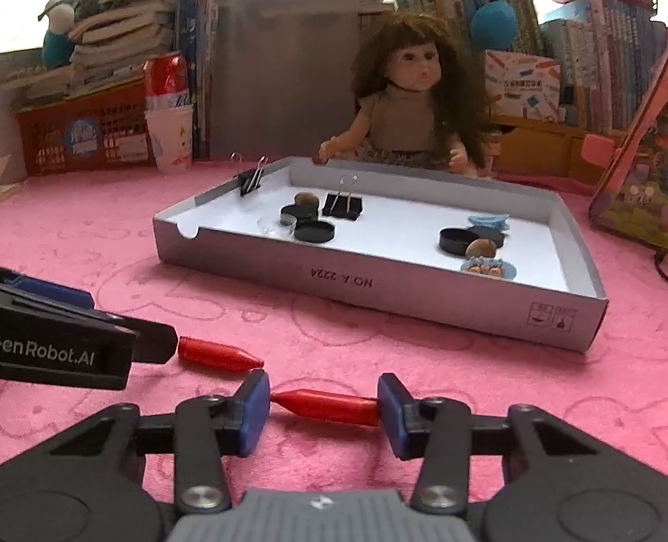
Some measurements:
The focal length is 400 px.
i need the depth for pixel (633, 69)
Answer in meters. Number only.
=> 0.460
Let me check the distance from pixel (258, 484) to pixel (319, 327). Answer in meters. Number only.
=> 0.103
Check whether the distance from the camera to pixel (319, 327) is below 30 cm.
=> yes
